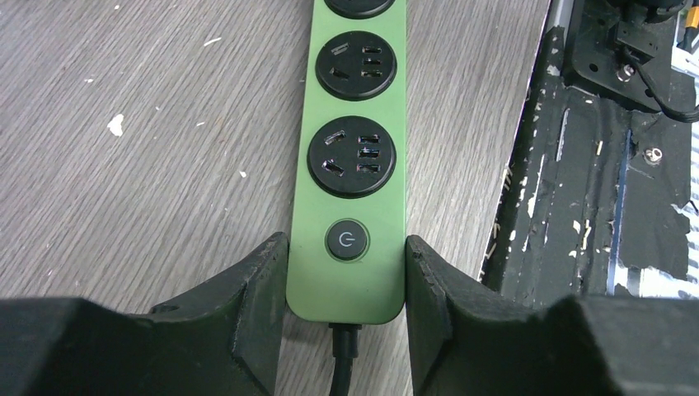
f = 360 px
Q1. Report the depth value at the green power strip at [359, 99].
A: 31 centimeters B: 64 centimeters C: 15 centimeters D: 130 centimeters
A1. C

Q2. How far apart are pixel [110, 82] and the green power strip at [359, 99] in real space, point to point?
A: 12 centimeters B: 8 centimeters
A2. A

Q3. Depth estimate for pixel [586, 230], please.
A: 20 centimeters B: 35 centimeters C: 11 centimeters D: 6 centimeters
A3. A

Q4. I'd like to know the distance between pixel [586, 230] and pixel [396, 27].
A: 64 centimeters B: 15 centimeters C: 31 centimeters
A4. B

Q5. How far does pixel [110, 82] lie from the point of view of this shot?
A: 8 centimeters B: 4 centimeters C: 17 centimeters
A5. C

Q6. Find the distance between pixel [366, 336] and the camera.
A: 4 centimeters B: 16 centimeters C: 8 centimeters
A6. B

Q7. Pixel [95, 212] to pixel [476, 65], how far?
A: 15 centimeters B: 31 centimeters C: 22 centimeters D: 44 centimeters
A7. C

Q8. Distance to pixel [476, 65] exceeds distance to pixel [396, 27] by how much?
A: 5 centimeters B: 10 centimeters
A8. A

